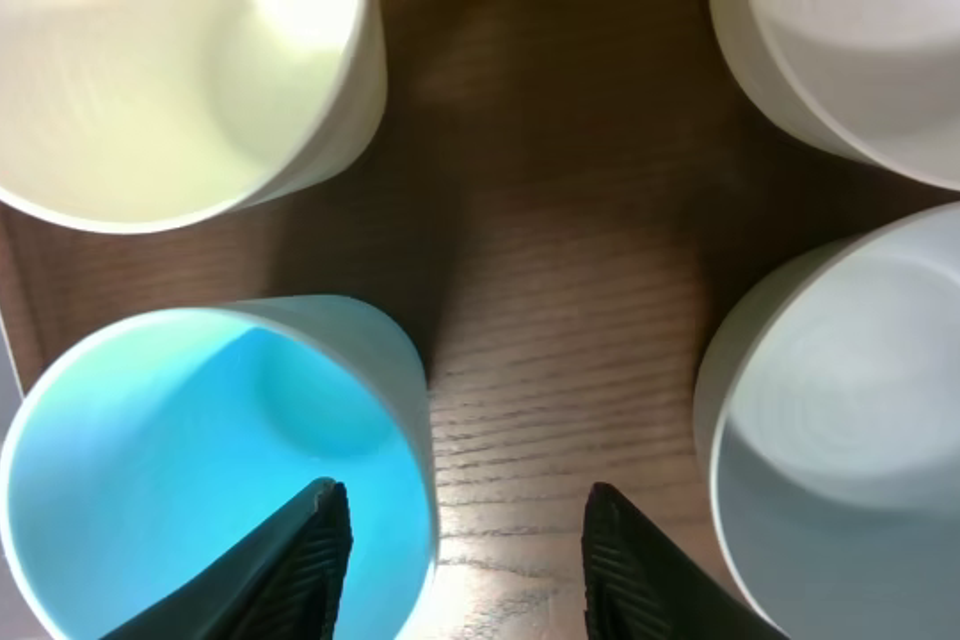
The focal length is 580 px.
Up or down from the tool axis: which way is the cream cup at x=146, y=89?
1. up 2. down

1. up

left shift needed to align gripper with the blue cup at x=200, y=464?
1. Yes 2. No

1. Yes

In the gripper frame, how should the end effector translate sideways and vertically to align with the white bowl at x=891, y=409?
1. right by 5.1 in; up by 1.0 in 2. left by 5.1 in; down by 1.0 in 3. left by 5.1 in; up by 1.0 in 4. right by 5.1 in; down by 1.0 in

4. right by 5.1 in; down by 1.0 in

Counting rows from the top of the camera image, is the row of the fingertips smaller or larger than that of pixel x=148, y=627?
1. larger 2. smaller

2. smaller

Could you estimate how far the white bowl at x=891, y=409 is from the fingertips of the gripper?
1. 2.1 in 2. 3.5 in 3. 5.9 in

3. 5.9 in

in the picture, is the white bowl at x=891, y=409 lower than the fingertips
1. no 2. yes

1. no

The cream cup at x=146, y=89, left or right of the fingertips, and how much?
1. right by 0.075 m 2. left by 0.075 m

2. left by 0.075 m

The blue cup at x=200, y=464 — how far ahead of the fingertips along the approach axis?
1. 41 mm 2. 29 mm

1. 41 mm

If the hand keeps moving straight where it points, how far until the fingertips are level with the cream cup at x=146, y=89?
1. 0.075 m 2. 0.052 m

1. 0.075 m

